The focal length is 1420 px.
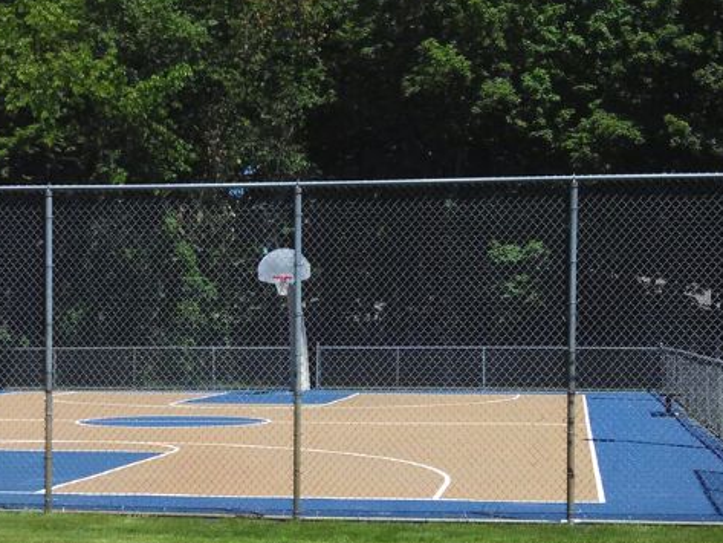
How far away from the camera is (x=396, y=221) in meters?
39.1

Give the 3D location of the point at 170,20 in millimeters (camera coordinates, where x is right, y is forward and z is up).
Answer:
(-5706, 42509, 7486)

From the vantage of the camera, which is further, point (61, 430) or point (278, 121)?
point (278, 121)

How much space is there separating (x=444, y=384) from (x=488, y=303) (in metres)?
4.41

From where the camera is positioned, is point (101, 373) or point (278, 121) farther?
point (278, 121)

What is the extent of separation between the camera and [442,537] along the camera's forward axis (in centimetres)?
1142

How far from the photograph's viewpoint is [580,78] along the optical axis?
45464 mm

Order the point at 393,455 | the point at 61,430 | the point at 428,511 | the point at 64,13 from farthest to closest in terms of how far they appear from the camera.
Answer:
the point at 64,13
the point at 61,430
the point at 393,455
the point at 428,511

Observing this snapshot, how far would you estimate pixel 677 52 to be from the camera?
43.2 m

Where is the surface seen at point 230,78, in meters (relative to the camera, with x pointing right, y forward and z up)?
(-4.07, 44.16, 5.97)

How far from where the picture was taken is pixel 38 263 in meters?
39.3

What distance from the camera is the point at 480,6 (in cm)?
4407

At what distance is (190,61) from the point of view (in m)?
43.9

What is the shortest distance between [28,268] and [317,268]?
25.8 feet

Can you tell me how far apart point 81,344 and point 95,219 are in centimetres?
447

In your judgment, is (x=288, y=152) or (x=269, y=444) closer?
(x=269, y=444)

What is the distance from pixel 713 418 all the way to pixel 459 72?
885 inches

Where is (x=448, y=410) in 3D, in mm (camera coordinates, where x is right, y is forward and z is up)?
(1916, 31490, -3068)

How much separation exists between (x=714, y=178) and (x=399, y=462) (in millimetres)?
8656

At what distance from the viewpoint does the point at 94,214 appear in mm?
37789

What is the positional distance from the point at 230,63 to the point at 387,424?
20.2 metres

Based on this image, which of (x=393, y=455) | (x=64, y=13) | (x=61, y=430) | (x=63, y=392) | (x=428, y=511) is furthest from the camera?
(x=64, y=13)

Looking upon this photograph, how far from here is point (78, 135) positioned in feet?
139
